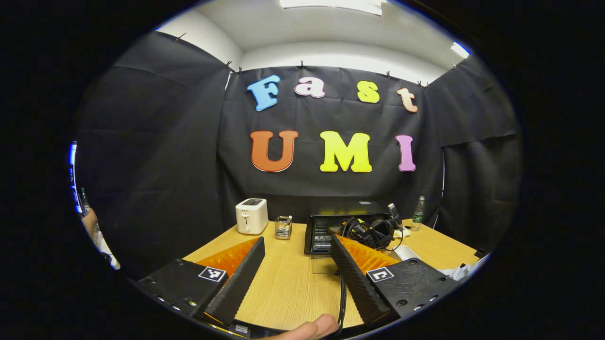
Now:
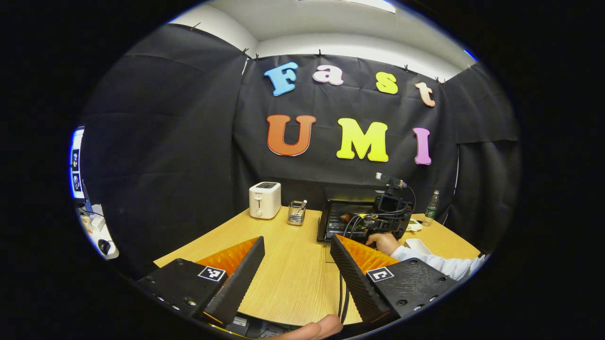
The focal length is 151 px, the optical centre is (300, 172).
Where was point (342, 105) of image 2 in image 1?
[324, 118]
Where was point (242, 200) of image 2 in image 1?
[229, 218]
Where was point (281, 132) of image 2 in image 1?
[265, 149]
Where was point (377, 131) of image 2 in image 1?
[359, 141]
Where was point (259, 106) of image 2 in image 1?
[243, 123]
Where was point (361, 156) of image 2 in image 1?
[344, 168]
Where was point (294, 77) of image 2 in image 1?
[276, 91]
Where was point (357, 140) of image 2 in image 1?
[340, 152]
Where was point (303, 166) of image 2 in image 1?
[287, 181]
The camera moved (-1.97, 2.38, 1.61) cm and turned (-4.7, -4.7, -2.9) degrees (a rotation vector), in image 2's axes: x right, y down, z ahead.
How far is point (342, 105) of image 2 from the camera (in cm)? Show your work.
Match in image 1: (324, 118)
Lens distortion: too large to triangulate
Depth ≈ 87.1 cm
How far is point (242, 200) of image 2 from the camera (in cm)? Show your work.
Match in image 1: (229, 218)
Lens distortion: too large to triangulate
Depth ≈ 97.3 cm
